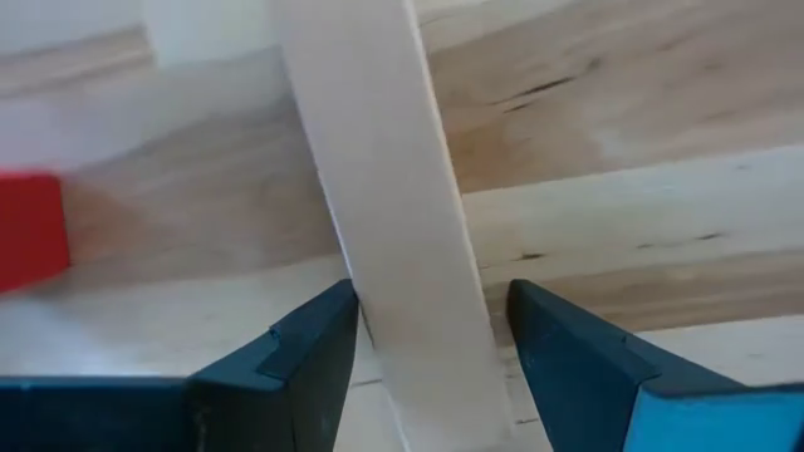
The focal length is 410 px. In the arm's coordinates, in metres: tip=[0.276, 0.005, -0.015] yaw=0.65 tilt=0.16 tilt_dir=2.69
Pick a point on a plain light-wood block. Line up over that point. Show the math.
Plain light-wood block: at (402, 215)
Spot straight below the gripper: (442, 300)
Gap right in the image ≈ -0.009 m
Gap up in the image ≈ 0.026 m
Image right, in the arm's axes = (cos(yaw), sin(yaw)) = (cos(0.65), sin(0.65)) = (0.796, 0.605)
Image up, in the arm's axes = (-sin(yaw), cos(yaw)) = (-0.605, 0.796)
Move = gap right × image right + gap up × image up = -0.009 × (0.796, 0.605) + 0.026 × (-0.605, 0.796) = (-0.023, 0.015) m
Target = tip + move = (0.276, 0.005) + (-0.023, 0.015) = (0.253, 0.020) m
Distance to move = √((-0.023)² + 0.015²) = 0.027 m
Lined up before moving (within 0.02 m)? 0.027 ≥ 0.02, so no
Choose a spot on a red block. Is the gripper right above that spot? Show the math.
Red block: at (27, 232)
Spot straight below the gripper: (442, 300)
Gap right in the image ≈ -0.110 m
Gap up in the image ≈ 0.019 m
Image right, in the arm's axes = (cos(yaw), sin(yaw)) = (cos(0.65), sin(0.65)) = (0.796, 0.605)
Image up, in the arm's axes = (-sin(yaw), cos(yaw)) = (-0.605, 0.796)
Move = gap right × image right + gap up × image up = -0.110 × (0.796, 0.605) + 0.019 × (-0.605, 0.796) = (-0.099, -0.051) m
Target = tip + move = (0.276, 0.005) + (-0.099, -0.051) = (0.177, -0.046) m
Distance to move = √((-0.099)² + (-0.051)²) = 0.111 m
Lined up (within 0.02 m)? 0.111 ≥ 0.02, so no
